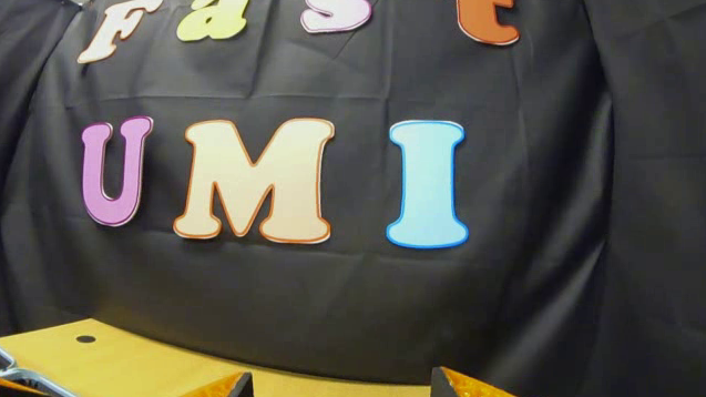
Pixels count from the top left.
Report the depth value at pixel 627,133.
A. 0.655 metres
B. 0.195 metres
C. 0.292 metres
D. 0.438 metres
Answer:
A
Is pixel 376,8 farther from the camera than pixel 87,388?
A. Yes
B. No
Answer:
A
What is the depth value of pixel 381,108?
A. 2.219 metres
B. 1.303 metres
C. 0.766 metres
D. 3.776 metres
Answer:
C
